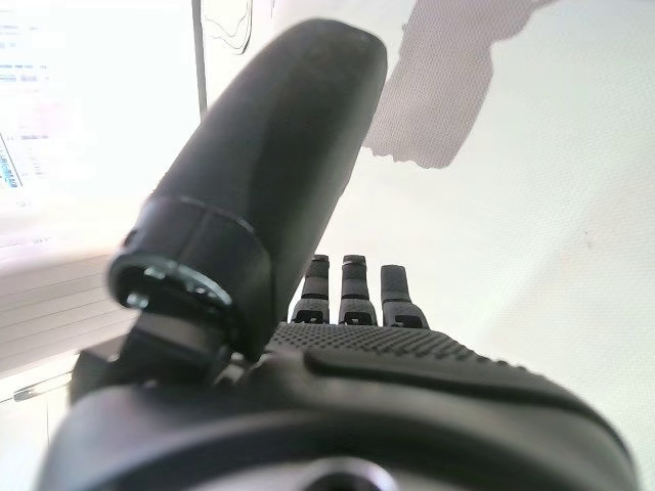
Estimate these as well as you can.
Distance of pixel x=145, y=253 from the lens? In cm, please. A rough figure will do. 5 cm
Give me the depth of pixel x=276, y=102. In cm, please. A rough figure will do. 6 cm
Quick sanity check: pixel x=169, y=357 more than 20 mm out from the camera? yes
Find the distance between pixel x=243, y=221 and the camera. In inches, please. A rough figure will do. 2 in
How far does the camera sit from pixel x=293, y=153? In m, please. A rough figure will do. 0.06 m
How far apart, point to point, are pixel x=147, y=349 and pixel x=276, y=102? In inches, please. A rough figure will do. 2 in
